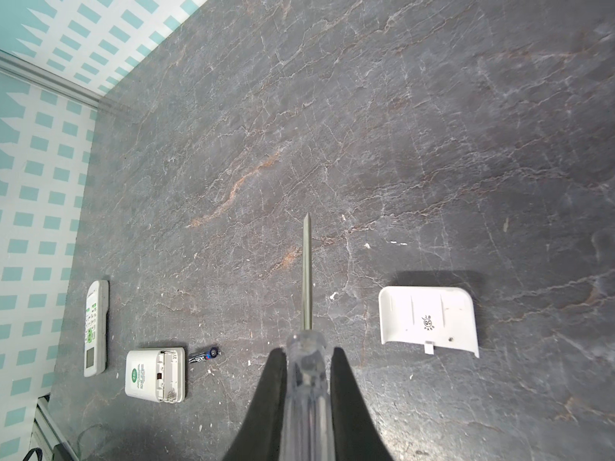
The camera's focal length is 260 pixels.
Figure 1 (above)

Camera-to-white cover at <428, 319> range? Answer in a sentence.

It's roughly 0.160m from the lens.

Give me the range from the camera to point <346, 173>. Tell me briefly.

Roughly 0.215m.

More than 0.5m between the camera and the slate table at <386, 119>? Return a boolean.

False

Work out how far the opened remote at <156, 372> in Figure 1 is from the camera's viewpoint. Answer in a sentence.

It's roughly 0.317m from the lens.

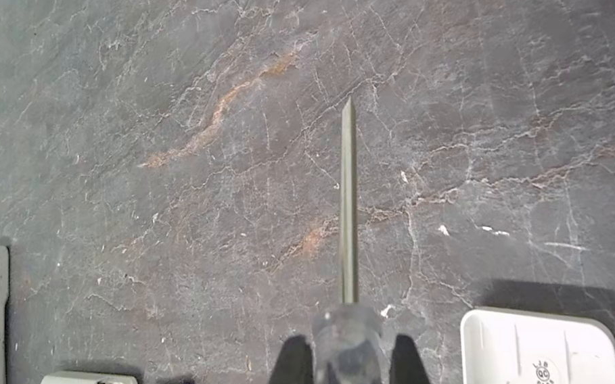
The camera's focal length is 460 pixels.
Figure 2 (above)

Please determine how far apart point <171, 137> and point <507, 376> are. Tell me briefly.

Around 0.265m, point to point.

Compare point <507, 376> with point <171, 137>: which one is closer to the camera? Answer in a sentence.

Point <507, 376> is closer to the camera.

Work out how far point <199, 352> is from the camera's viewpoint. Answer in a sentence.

The camera is 0.318m from point <199, 352>.

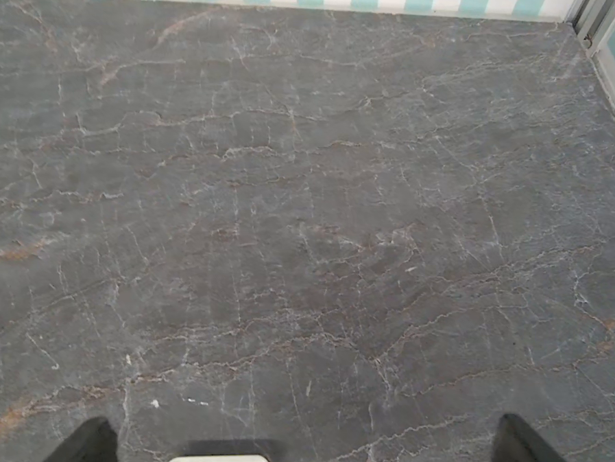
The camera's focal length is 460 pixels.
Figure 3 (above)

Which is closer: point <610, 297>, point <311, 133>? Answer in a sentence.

Point <610, 297> is the nearer one.

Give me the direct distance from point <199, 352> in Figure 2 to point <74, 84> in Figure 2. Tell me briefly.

approx 0.289m

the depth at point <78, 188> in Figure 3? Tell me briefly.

About 0.336m.

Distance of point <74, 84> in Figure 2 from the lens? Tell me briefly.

Approximately 0.461m.

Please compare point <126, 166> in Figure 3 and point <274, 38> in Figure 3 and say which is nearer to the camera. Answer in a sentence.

That would be point <126, 166> in Figure 3.

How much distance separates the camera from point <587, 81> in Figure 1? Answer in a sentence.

That's 0.135m.

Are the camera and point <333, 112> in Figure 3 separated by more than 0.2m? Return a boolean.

True

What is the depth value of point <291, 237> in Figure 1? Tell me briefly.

Roughly 0.242m.

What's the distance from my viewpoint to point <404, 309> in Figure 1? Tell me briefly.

Roughly 0.169m.

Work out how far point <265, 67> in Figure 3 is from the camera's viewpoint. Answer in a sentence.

Point <265, 67> in Figure 3 sits about 0.408m away.

